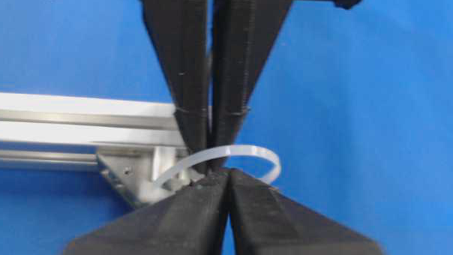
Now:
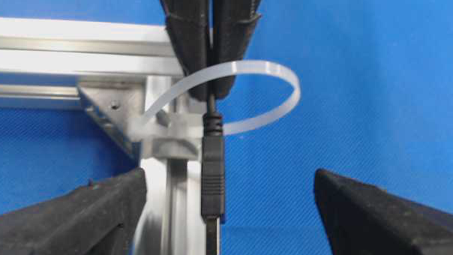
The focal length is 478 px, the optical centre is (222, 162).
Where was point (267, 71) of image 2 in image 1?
[253, 153]
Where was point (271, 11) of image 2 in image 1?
[259, 87]
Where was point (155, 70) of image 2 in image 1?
[162, 141]
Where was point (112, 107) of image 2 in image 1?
[125, 172]
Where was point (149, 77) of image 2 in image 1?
[157, 147]
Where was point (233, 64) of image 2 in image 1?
[227, 147]
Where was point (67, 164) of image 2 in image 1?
[84, 219]
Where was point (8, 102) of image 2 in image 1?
[35, 164]
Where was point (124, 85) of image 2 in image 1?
[136, 154]
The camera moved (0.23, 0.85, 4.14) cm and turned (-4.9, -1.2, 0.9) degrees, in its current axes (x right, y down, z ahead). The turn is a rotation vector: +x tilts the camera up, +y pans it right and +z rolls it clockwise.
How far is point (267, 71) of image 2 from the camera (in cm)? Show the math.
Same point in image 1: (253, 153)
Lens distortion: small
Without the rotation = (253, 153) rotated by (4.9, 1.2, -0.9) degrees = (263, 111)
Disparity in y = 111 - 71 = 40 px
Pixels from centre = 111 - 162 = -51 px
Depth = (focal length * move down - pixels from centre * move ahead) / disparity = (478 * 0.85 - (-51) * 4.14) / 40 = (406.3 - (-211.14)) / 40 = 617.44 / 40 = 15.4 cm
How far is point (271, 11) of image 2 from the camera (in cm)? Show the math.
Same point in image 1: (259, 87)
Lens distortion: small
Without the rotation = (259, 87) rotated by (4.9, 1.2, -0.9) degrees = (268, 44)
Disparity in y = 44 - 11 = 33 px
Pixels from centre = 44 - 162 = -118 px
Depth = (focal length * move down - pixels from centre * move ahead) / disparity = (478 * 0.85 - (-118) * 4.14) / 33 = (406.3 - (-488.52)) / 33 = 894.82 / 33 = 27.1 cm
